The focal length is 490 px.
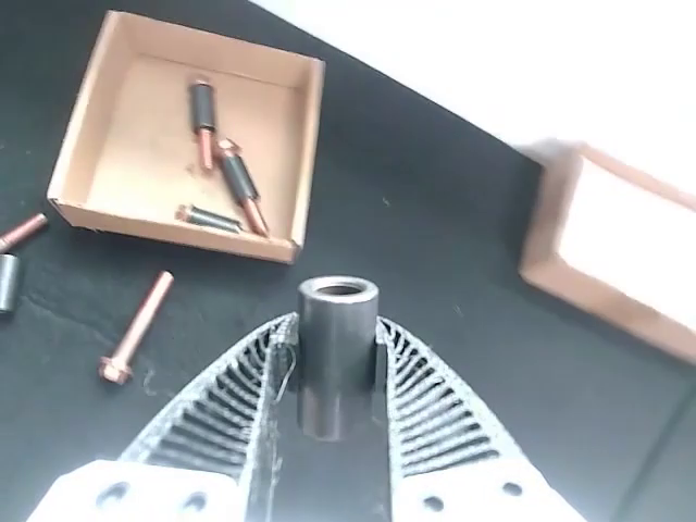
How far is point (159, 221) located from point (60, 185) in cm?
6.1

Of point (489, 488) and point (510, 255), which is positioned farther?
point (510, 255)

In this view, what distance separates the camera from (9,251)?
0.32m

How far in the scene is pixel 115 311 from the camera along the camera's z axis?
1.070ft

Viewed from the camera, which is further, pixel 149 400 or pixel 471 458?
pixel 149 400

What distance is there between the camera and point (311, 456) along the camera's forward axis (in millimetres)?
328

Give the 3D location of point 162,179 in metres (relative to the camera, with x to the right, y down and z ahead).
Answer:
(-0.145, -0.060, 0.360)

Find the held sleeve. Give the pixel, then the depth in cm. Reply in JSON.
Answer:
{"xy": [338, 381], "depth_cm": 12.6}

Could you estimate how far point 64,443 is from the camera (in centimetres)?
29.6

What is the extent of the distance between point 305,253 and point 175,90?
0.17 metres

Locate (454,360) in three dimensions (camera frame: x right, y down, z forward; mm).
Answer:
(71, 75, 373)

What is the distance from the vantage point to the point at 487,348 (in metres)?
0.38

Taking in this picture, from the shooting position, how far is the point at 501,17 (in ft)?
1.19

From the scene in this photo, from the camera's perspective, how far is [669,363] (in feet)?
1.38

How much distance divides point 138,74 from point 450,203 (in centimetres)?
26.8

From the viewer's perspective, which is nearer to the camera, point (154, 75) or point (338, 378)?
point (338, 378)

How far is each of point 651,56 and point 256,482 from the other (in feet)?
1.27

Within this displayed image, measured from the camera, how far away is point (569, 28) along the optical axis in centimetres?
35.0
